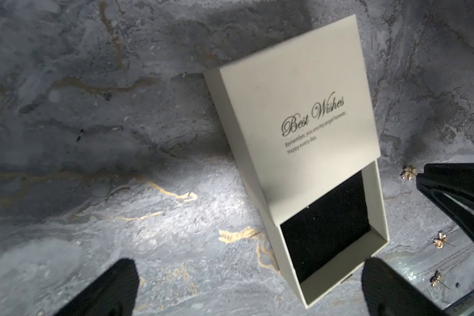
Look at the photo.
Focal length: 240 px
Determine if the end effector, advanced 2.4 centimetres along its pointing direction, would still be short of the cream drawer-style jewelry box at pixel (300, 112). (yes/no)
Yes.

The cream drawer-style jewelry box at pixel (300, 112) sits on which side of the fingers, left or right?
Right.

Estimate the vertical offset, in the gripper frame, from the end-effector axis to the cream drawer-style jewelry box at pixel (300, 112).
4.5 centimetres up.

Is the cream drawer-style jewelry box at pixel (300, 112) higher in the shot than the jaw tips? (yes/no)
Yes.

